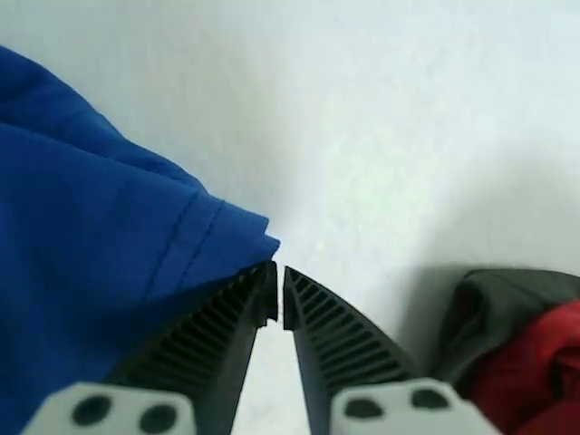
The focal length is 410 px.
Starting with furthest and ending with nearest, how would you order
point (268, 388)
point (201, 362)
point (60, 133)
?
point (268, 388), point (60, 133), point (201, 362)

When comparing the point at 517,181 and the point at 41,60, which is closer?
the point at 41,60

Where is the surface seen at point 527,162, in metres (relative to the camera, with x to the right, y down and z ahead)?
(0.085, -0.020, 0.152)

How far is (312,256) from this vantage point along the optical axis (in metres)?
0.14

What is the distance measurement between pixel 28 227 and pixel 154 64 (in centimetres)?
6.0

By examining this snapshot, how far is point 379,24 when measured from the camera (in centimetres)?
13.5

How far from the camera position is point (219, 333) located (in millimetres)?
99

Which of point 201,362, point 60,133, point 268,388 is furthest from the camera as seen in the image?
point 268,388

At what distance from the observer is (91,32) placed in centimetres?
12.2

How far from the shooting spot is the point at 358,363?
87mm

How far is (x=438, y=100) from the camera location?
14.2 centimetres

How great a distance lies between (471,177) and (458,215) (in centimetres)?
1.5

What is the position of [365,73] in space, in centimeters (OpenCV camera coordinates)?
(2.3, -4.8, 13.7)

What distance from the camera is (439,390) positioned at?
77 millimetres

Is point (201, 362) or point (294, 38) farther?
point (294, 38)

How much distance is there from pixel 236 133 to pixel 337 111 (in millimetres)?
35

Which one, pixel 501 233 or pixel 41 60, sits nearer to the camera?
pixel 41 60

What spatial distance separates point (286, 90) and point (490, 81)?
7.3cm

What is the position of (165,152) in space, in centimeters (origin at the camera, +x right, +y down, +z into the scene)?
(-4.2, -2.1, 13.1)

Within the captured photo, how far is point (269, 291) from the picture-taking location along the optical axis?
12.5cm

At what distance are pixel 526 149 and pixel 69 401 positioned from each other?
0.517ft

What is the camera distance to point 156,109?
128 mm
